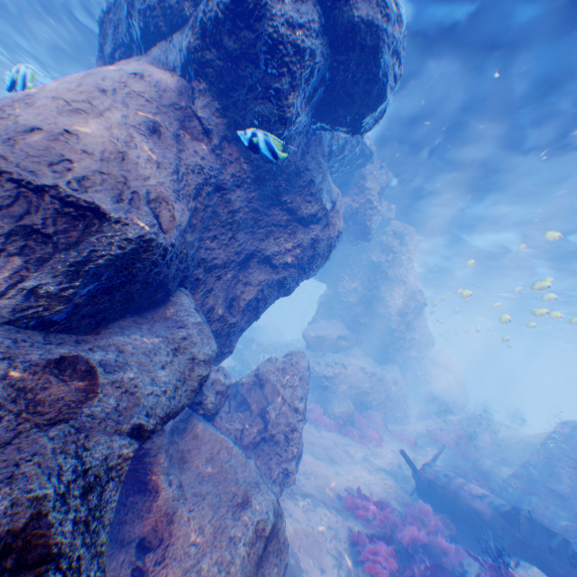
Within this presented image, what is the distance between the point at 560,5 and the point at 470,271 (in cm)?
2024

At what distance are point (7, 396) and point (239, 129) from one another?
5.46m

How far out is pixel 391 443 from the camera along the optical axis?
1600cm

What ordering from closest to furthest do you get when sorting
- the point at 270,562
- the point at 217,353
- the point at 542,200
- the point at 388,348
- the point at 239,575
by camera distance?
the point at 239,575 < the point at 270,562 < the point at 217,353 < the point at 542,200 < the point at 388,348

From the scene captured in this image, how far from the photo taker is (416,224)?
1852 cm

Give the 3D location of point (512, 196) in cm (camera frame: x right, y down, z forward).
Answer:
(1014, -418, 1305)

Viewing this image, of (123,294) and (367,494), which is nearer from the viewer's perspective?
(123,294)

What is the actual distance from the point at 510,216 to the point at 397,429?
43.4 ft

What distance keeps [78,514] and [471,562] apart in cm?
1162

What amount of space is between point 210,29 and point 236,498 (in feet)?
26.6

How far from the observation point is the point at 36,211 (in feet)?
10.4

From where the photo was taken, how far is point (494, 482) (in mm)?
11930

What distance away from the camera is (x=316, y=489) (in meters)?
9.70

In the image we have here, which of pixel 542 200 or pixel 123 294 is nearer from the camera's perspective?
pixel 123 294

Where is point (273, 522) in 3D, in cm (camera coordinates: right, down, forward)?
(-26, 414, 510)

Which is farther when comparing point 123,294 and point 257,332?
point 257,332

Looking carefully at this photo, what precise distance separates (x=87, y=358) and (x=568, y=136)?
1409cm

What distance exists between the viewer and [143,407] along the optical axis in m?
3.17

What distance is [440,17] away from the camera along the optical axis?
725 centimetres

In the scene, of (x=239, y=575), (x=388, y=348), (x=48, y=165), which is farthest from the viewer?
(x=388, y=348)

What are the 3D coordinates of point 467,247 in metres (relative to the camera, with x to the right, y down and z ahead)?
(12.13, -2.78, 19.55)

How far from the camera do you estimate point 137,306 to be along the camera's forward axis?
439 centimetres

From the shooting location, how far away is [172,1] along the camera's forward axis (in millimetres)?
5129
